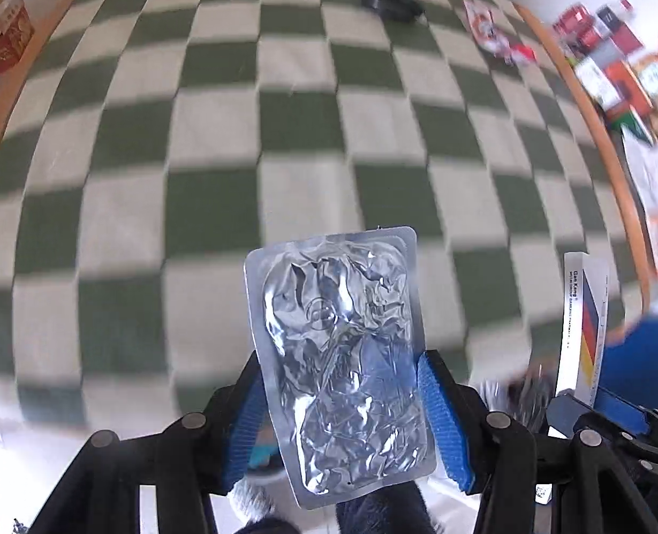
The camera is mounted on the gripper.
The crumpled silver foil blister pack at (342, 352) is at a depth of 12 centimeters.
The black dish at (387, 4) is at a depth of 33 centimeters.
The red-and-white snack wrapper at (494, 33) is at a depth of 38 centimeters.
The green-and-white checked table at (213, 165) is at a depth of 24 centimeters.
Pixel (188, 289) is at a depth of 21 centimeters.
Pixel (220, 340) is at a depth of 21 centimeters.
